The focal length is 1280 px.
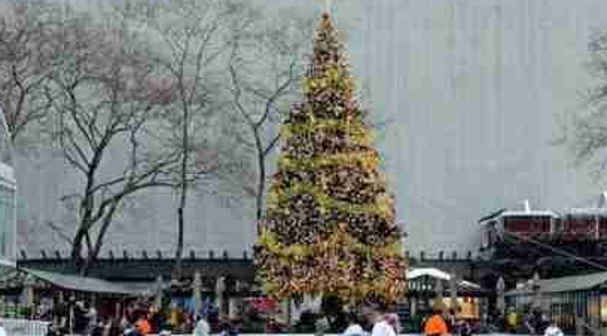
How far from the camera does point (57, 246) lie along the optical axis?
5295 centimetres

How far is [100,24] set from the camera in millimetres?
51311

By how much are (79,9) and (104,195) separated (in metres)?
7.81

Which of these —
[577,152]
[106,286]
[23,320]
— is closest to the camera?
[23,320]

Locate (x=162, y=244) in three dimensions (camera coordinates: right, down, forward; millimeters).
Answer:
(-5769, 3148, 52840)

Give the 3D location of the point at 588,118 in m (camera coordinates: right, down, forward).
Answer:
(11.67, -2.04, 52.06)

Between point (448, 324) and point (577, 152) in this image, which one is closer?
point (448, 324)

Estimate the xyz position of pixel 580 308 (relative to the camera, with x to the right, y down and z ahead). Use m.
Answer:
(8.23, 4.17, 37.68)

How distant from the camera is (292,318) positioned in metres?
45.4

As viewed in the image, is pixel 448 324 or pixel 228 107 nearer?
pixel 448 324

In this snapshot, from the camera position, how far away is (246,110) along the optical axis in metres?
54.1

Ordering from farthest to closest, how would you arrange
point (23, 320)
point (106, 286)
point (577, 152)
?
point (577, 152)
point (106, 286)
point (23, 320)

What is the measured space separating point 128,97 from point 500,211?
50.4 feet

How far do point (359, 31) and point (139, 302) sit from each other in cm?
1658

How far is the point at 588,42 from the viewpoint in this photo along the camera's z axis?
5272 centimetres

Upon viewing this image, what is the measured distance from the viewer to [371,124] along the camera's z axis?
52.2 metres

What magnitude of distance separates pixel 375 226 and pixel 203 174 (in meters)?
15.3

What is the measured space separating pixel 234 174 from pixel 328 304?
14.7 metres

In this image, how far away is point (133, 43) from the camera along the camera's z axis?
2016 inches

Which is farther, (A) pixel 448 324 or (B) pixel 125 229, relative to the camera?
(B) pixel 125 229

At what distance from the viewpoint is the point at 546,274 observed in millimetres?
48124

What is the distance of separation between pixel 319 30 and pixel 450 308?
38.5ft

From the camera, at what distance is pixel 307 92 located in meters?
37.3
